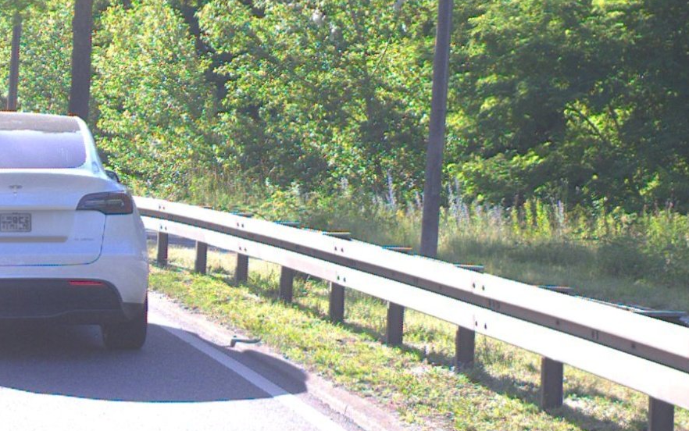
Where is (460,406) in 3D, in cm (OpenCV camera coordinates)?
(61, 100, 1417)

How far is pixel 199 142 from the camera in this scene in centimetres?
5298

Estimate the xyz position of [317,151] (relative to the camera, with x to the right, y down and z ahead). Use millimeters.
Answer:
(-495, -1183, 49835)

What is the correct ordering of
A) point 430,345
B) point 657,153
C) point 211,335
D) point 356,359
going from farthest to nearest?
point 657,153 → point 211,335 → point 430,345 → point 356,359

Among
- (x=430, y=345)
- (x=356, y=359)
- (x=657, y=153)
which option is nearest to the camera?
(x=356, y=359)

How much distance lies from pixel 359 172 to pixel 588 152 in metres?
8.27

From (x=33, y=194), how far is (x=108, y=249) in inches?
23.3

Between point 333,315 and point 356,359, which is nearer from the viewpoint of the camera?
point 356,359

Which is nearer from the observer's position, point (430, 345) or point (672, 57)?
point (430, 345)

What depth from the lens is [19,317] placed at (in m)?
16.8

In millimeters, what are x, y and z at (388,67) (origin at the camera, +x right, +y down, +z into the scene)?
(816, -2727, 49697)

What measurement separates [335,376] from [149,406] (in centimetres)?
162

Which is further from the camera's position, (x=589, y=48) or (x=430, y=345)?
(x=589, y=48)

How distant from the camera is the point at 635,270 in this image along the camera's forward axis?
2861 centimetres

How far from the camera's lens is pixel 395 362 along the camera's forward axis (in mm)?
16432

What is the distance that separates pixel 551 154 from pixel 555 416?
3047 cm

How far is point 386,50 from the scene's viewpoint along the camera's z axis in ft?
164

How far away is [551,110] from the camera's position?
141 ft

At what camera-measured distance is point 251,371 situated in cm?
1675

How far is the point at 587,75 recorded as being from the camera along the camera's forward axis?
1642 inches

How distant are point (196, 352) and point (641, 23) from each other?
23918mm

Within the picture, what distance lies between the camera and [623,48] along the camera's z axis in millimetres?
41050

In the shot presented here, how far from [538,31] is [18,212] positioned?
2566cm
